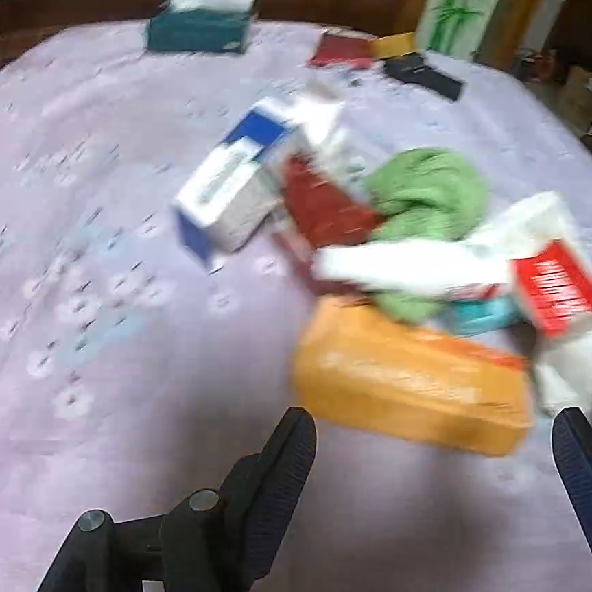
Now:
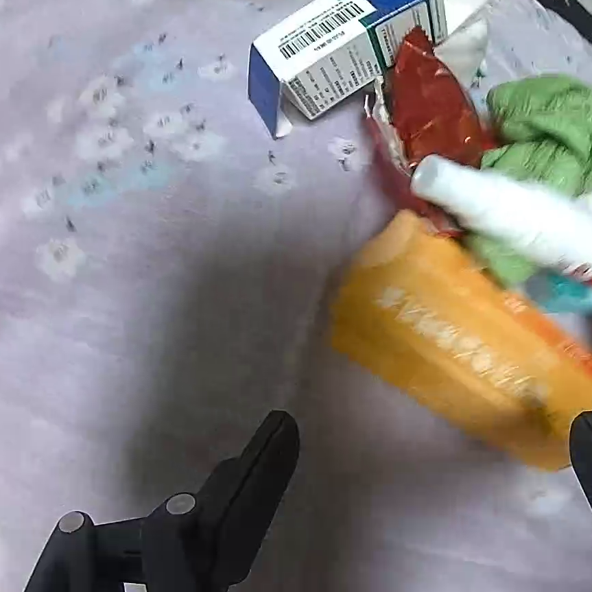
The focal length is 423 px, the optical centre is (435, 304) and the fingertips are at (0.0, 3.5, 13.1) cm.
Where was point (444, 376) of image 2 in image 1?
[393, 406]
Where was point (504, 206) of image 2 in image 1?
[387, 265]
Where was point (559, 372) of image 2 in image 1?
[483, 375]
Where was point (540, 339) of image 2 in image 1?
[456, 355]
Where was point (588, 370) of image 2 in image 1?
[508, 367]
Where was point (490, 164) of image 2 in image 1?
[375, 238]
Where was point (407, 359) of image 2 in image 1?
[359, 401]
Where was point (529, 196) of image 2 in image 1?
[406, 252]
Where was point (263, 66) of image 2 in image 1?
[185, 219]
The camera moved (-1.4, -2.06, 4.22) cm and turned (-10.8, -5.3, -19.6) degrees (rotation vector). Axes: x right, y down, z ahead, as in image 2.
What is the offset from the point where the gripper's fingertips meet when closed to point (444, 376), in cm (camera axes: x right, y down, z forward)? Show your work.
In image 1: (393, 406)
Lens distortion: small
Without the rotation = (393, 406) rotated by (10.8, 5.3, 19.6) degrees = (415, 313)
Parallax in y = 313 − 376 = -63 px
Pixels from centre = 313 − 304 = 9 px
Depth = (focal length × move down − pixels from centre × move ahead) ÷ parallax = (423 × (-2.06) − 9 × 4.22) ÷ (-63) = (-871.38 − 37.98) ÷ (-63) = -909.36 ÷ (-63) = 14.4 cm
Right of the camera = (x − centre x) × depth ÷ focal length = (444 − 435) × 14.4 ÷ 423 = 0.3 cm
Down from the camera = (y − centre y) × depth ÷ focal length = (376 − 304) × 14.4 ÷ 423 = 2.5 cm
From the fingertips = (right, down, depth) − fingertips = (0.3, 2.5, 14.4) − (0.0, 3.5, 13.1) = (0.3, -1.0, 1.3) cm
Would the fingertips close on that exact spot? no
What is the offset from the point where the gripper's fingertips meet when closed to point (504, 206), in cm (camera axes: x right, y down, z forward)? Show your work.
In image 1: (387, 265)
Lens distortion: small
Without the rotation = (387, 265) rotated by (10.8, 5.3, 19.6) degrees = (455, 176)
Parallax in x = 455 − 504 = -49 px
Pixels from centre = 455 − 435 = 20 px
Depth = (focal length × move right − pixels from centre × move ahead) ÷ parallax = (423 × (-1.4) − 20 × 4.22) ÷ (-49) = (-592.2 − 84.4) ÷ (-49) = -676.6 ÷ (-49) = 13.8 cm
Right of the camera = (x − centre x) × depth ÷ focal length = (504 − 435) × 13.8 ÷ 423 = 2.3 cm
Down from the camera = (y − centre y) × depth ÷ focal length = (206 − 304) × 13.8 ÷ 423 = -3.2 cm
From the fingertips = (right, down, depth) − fingertips = (2.3, -3.2, 13.8) − (0.0, 3.5, 13.1) = (2.3, -6.7, 0.7) cm
Would the fingertips close on that exact spot? no
